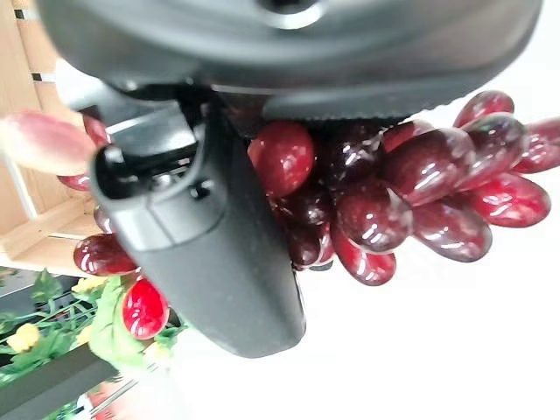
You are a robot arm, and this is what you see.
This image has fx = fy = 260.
Query: Depth estimate for point (252, 248), please.
Result: 6.9 cm.
Query: How far away does point (233, 339) sit from the point where this was shot?
Result: 8.9 cm.
Query: Q: distance between point (233, 339) and point (252, 248)?
Result: 4.0 cm.
Query: What's the distance from my viewpoint to point (117, 38)?
Result: 4.1 cm.
